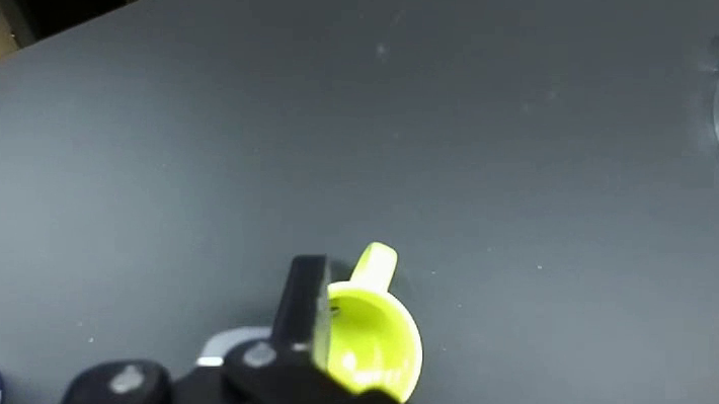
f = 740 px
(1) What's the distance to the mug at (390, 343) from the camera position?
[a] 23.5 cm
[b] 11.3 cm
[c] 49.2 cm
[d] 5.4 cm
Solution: c
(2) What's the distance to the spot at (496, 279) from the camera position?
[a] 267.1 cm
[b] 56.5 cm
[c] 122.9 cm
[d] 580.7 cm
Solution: b
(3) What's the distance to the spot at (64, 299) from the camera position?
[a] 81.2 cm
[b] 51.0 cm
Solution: b
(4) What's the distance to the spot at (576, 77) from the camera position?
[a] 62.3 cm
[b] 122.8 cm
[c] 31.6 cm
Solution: a
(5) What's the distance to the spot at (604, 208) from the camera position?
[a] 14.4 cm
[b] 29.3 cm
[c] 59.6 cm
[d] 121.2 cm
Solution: c
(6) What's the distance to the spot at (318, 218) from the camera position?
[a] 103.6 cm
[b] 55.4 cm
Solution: b
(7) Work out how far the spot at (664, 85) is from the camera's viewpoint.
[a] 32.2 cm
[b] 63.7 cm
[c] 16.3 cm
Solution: b
